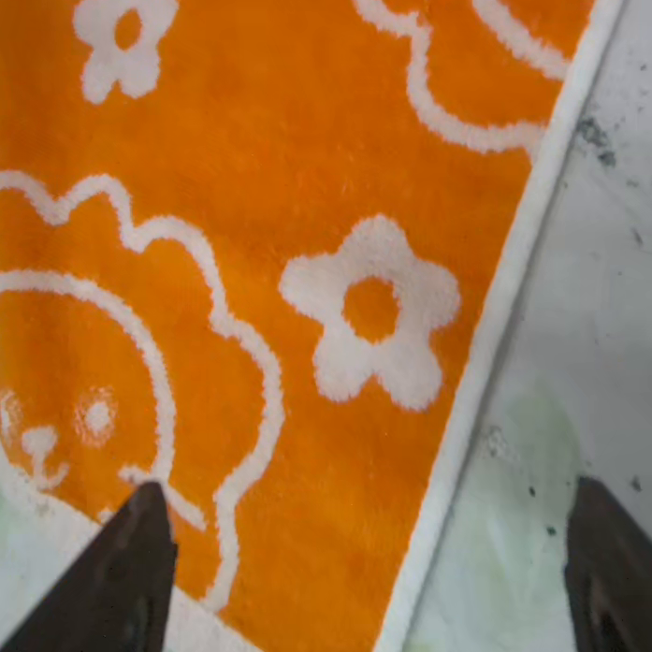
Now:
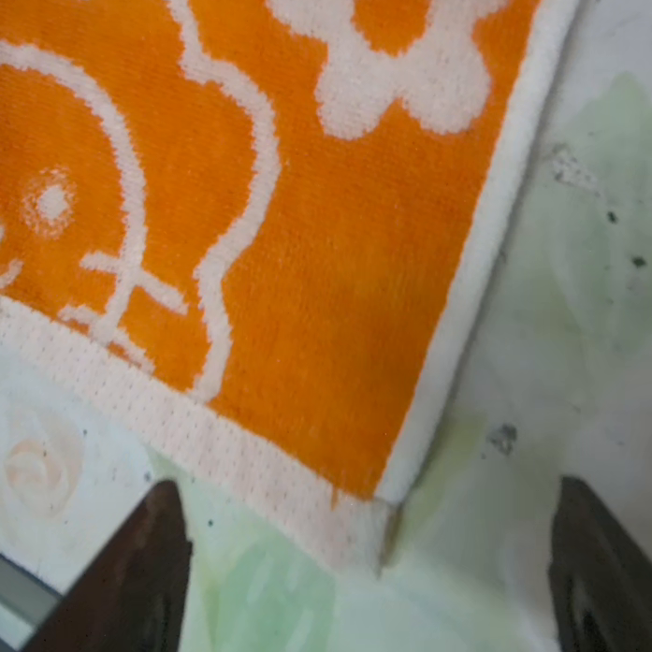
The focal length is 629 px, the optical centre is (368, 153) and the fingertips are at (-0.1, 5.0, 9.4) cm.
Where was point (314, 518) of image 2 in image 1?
out of view
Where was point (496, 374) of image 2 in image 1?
[444, 611]
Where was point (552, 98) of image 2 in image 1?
[489, 391]
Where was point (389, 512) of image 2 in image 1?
out of view
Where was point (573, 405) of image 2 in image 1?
[502, 644]
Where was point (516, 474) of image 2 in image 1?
out of view
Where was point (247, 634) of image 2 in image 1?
out of view
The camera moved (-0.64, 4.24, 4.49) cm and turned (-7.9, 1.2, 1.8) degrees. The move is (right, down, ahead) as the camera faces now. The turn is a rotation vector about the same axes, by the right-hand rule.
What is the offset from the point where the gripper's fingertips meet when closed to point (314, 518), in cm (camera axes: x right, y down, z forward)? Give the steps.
Match in image 1: out of view, so can't triangulate
Estimated depth: about 13.8 cm
Right of the camera: about -1.2 cm
Down from the camera: about 7.4 cm
Offset = (right, down, depth) - fingertips = (-1.2, 7.4, 13.8) - (-0.1, 5.0, 9.4) = (-1.1, 2.4, 4.4) cm
Between the fingers? no
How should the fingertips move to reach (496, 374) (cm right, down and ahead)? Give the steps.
Match in image 1: (444, 611)
Lens distortion: small, but non-square pixels can throw off triangulation
Estimated depth: about 12.3 cm
Right of the camera: about 2.5 cm
Down from the camera: about 4.0 cm
Offset = (right, down, depth) - fingertips = (2.5, 4.0, 12.3) - (-0.1, 5.0, 9.4) = (2.6, -1.0, 2.9) cm
Between the fingers? no
